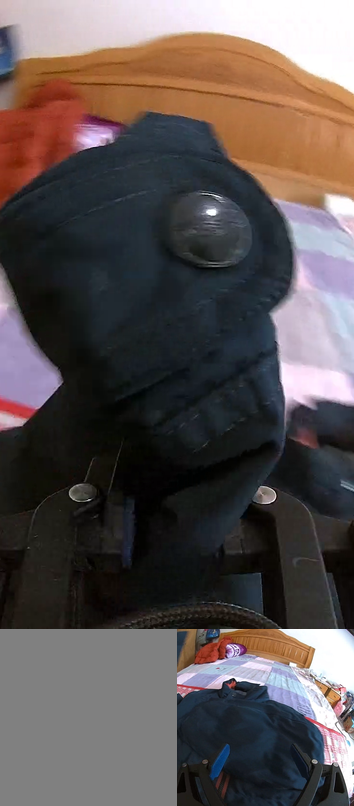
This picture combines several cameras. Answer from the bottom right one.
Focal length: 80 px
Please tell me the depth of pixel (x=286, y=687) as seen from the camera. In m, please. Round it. 0.55 metres.
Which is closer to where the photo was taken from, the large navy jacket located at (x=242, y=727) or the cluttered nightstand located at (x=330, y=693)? The large navy jacket.
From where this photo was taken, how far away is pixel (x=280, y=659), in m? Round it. 1.35 metres.
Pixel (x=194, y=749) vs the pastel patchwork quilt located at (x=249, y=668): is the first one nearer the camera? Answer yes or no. Yes.
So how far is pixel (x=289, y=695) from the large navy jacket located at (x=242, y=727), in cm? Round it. 39 centimetres.
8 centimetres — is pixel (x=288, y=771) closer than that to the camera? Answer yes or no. No.
